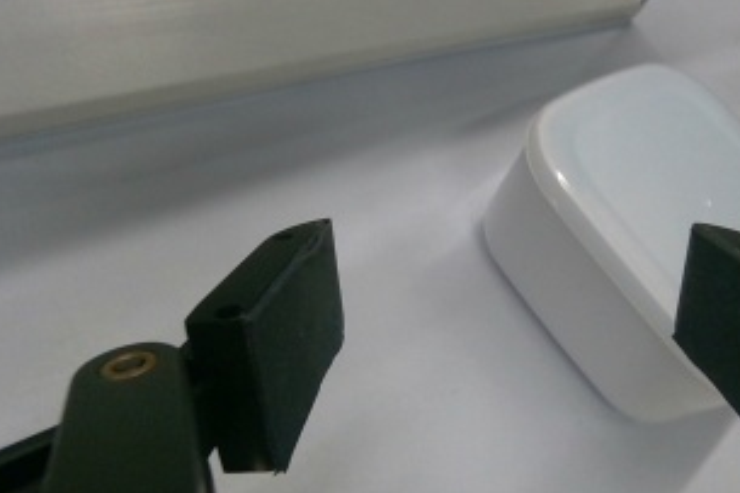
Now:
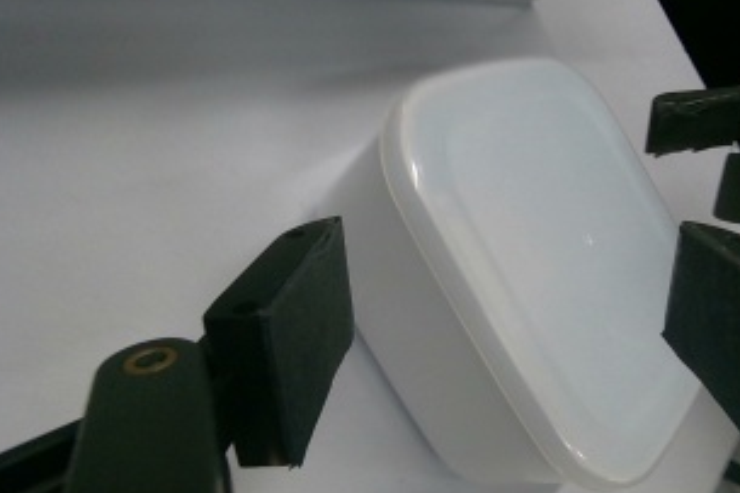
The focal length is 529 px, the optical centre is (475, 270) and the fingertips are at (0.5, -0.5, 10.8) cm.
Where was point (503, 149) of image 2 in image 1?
[624, 144]
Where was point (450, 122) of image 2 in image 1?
[578, 131]
